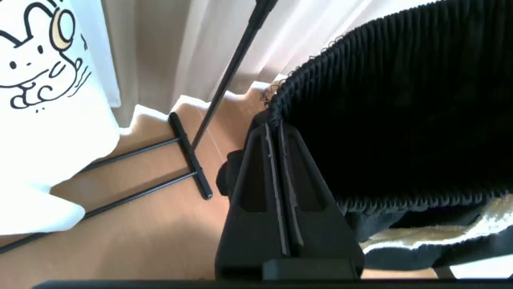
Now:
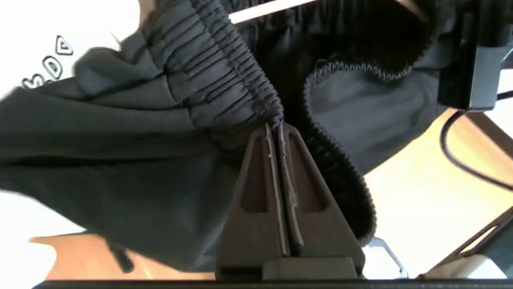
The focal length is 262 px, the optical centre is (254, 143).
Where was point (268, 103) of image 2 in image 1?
moved
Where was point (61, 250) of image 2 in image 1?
out of view
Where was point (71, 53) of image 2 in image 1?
out of view
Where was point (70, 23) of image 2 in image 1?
out of view
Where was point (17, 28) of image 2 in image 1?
out of view
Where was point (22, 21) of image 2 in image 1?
out of view
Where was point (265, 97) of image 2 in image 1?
moved
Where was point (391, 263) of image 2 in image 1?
out of view
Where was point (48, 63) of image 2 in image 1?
out of view
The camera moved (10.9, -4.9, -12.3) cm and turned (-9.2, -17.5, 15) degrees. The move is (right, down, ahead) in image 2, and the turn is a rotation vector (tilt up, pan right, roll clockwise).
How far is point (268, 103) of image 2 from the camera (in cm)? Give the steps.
In image 1: it moved, so can't triangulate
Estimated depth ≈ 13.6 cm
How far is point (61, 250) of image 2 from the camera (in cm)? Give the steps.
In image 1: out of view, so can't triangulate
Estimated depth ≈ 114.5 cm
